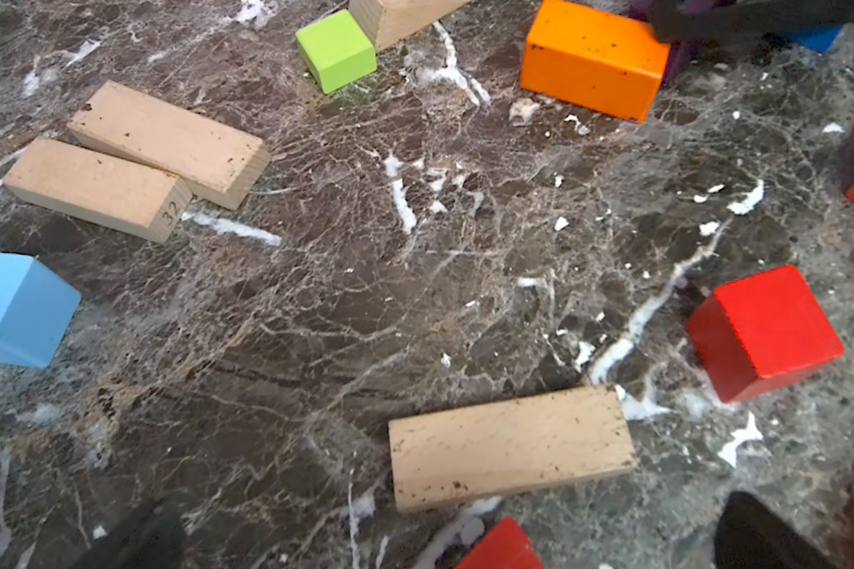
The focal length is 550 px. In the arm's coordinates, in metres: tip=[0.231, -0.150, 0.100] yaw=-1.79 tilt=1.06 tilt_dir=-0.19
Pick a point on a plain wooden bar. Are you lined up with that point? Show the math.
Plain wooden bar: at (543, 441)
Spot straight below the gripper: (457, 558)
Gap right in the picture: about 0.027 m
Gap up in the picture: about 0.029 m
Picture right, in the arm's axes = (cos(yaw), sin(yaw)) = (cos(-1.79), sin(-1.79)) = (-0.217, -0.976)
Picture up, in the arm's axes = (-sin(yaw), cos(yaw)) = (0.976, -0.217)
Move = gap right * picture right + gap up * picture up = 0.027 * (-0.217, -0.976) + 0.029 * (0.976, -0.217) = (0.022, -0.033) m
Goal = tip + move = (0.231, -0.150) + (0.022, -0.033) = (0.253, -0.183) m
Distance to move = sqrt(0.022^2 + (-0.033)^2) = 0.040 m
Lined up (within 0.02 m)? 0.040 >= 0.02, so no
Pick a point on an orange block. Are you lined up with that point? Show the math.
Orange block: at (592, 53)
Spot straight below the gripper: (457, 558)
Gap right in the picture: about 0.060 m
Gap up in the picture: about 0.172 m
Picture right, in the arm's axes = (cos(yaw), sin(yaw)) = (cos(-1.79), sin(-1.79)) = (-0.217, -0.976)
Picture up, in the arm's axes = (-sin(yaw), cos(yaw)) = (0.976, -0.217)
Move = gap right * picture right + gap up * picture up = 0.060 * (-0.217, -0.976) + 0.172 * (0.976, -0.217) = (0.155, -0.096) m
Goal = tip + move = (0.231, -0.150) + (0.155, -0.096) = (0.386, -0.246) m
Distance to move = sqrt(0.155^2 + (-0.096)^2) = 0.182 m
Lined up (within 0.02 m)? 0.182 >= 0.02, so no
